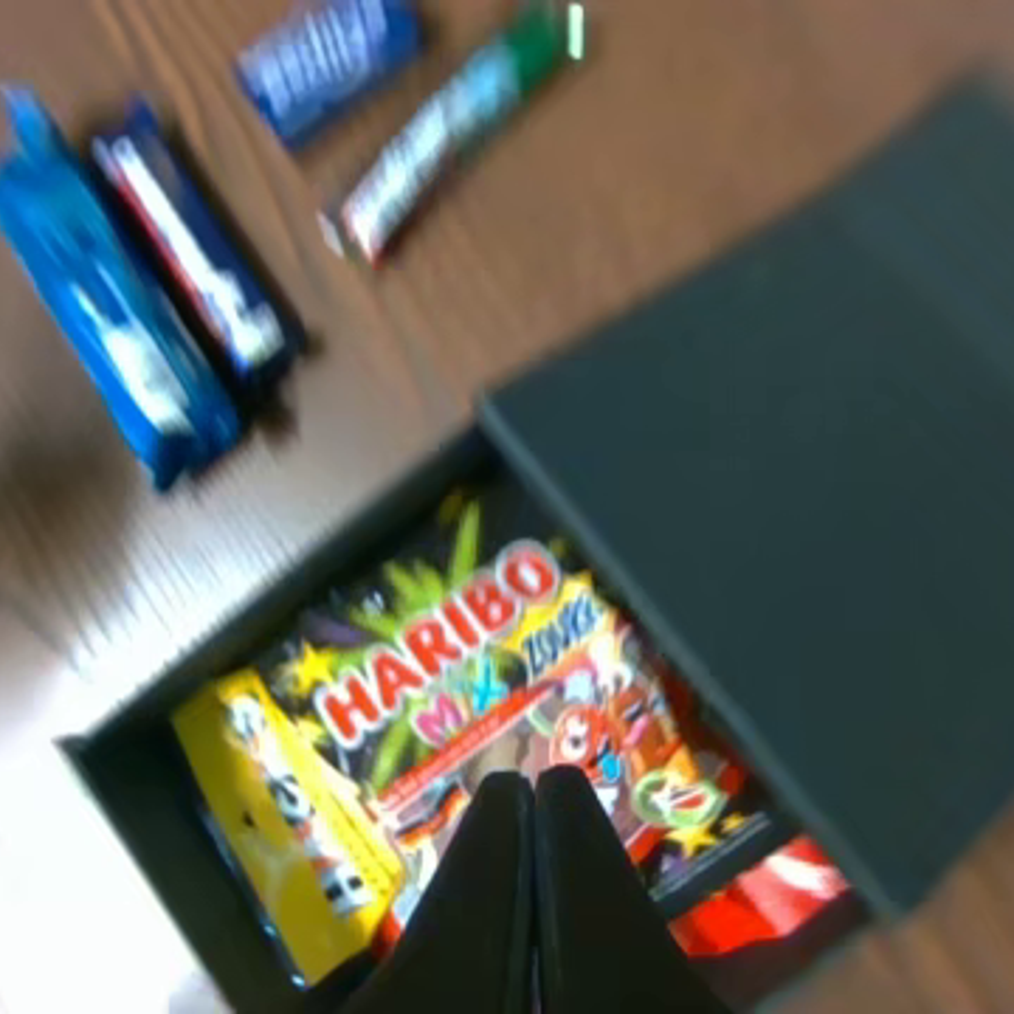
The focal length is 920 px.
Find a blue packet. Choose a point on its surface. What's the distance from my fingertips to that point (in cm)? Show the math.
Where the fingertips would meet: pixel (519, 838), depth ~ 9.5 cm
Blue packet: pixel (170, 404), depth ~ 35.9 cm
Ahead = object depth - fingertip depth = 35.9 - 9.5 = 26.4 cm
Right of the fingertips ~ -13.8 cm
Down from the fingertips ~ -7.3 cm
Distance = sqrt(ahead**2 + right**2 + down**2) = sqrt(26.4**2 + (-13.8)**2 + (-7.3)**2) = 30.7 cm
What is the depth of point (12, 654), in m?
0.401
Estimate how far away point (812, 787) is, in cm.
27.1
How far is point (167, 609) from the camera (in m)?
0.393
